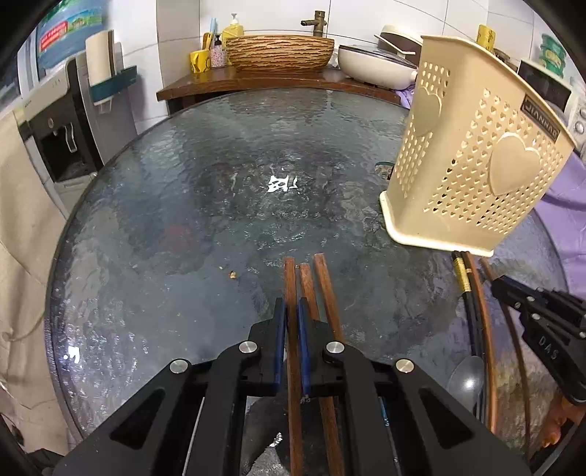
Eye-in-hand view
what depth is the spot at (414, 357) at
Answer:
11.4 cm.
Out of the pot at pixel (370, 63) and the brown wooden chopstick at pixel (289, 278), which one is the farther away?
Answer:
The pot.
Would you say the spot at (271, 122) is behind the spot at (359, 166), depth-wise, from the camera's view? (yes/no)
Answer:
Yes.
